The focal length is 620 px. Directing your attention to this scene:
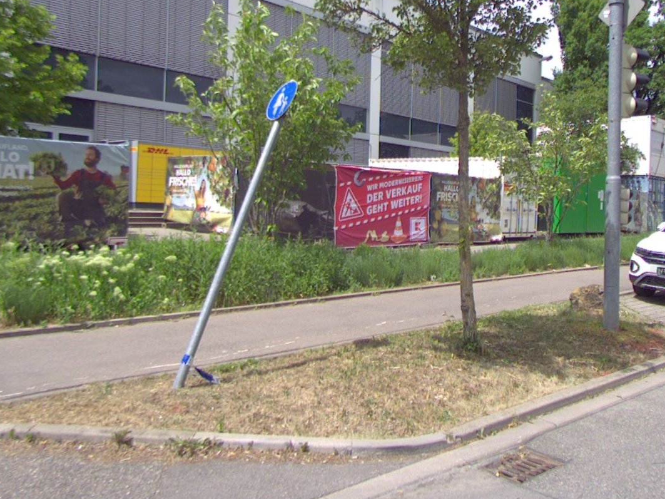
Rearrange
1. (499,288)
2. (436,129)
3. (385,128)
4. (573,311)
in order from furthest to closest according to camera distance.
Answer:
1. (436,129)
2. (385,128)
3. (499,288)
4. (573,311)

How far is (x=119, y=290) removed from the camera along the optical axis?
7.54 meters

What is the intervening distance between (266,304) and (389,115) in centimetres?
2307

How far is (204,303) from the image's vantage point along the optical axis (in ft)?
25.4

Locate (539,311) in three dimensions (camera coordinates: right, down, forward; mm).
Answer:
(2681, 767, 7994)

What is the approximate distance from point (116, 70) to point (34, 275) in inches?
598

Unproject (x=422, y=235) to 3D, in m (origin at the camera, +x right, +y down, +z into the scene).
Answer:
(2.56, -0.39, 17.49)

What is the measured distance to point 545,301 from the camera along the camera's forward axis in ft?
28.6

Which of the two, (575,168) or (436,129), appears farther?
(436,129)

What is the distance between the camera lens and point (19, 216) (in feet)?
36.4

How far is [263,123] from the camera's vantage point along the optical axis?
8954mm

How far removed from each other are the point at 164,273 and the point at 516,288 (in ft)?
18.0

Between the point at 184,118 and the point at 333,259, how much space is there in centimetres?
316

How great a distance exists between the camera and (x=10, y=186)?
1096cm

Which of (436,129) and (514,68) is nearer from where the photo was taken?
(514,68)

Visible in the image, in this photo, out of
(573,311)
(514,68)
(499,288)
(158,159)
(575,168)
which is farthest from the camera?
(158,159)

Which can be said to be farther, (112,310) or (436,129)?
(436,129)

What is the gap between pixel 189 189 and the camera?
56.2 feet

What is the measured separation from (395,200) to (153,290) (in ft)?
33.1

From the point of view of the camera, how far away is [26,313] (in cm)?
642

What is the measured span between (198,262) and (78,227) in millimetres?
4809

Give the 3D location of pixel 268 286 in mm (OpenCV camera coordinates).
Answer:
(-843, 466, 8307)

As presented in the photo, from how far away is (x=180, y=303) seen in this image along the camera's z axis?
7.79m
